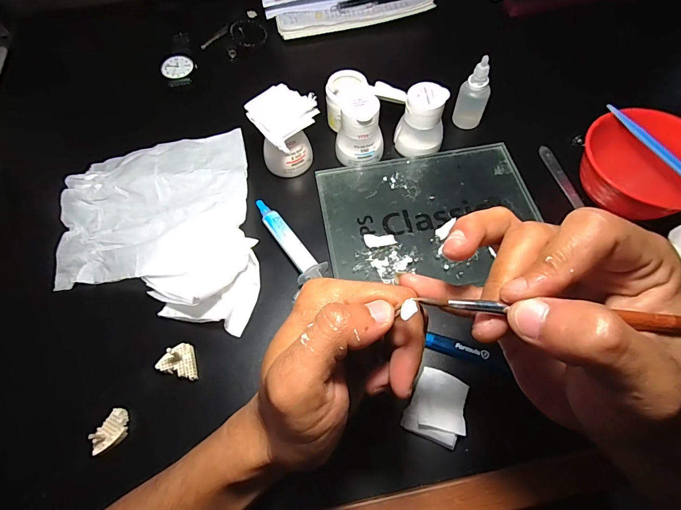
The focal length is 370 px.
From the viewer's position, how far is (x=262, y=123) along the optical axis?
1.111 feet

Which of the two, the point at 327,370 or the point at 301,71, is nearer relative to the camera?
the point at 327,370

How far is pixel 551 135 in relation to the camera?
2.113 ft

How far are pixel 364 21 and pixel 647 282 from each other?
0.486 metres

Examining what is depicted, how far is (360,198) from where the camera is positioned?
1.218 ft

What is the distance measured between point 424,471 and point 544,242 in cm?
19.2

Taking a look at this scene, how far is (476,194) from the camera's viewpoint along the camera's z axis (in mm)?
368

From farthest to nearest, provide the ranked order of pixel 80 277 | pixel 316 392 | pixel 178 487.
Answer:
pixel 80 277, pixel 178 487, pixel 316 392

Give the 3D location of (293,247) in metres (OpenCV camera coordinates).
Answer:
(-0.042, -0.007, 0.335)

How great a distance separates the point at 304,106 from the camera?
34.3 cm

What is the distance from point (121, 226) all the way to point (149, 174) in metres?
0.059

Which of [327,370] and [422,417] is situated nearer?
[327,370]

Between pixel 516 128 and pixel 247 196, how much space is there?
0.540 meters

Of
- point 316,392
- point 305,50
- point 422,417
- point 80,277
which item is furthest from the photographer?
point 305,50

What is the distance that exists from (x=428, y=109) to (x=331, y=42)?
9.70 inches

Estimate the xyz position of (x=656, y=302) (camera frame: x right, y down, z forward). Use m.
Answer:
(0.129, 0.019, 0.153)

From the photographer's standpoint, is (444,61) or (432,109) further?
(444,61)

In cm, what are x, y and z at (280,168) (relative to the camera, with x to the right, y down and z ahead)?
(-6.1, -8.8, 37.9)

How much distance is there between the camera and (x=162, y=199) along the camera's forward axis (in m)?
0.374

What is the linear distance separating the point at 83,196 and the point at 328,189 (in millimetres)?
241

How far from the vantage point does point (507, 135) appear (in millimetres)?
684

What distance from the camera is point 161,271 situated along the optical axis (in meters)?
0.325

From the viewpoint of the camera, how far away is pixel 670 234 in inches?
12.87
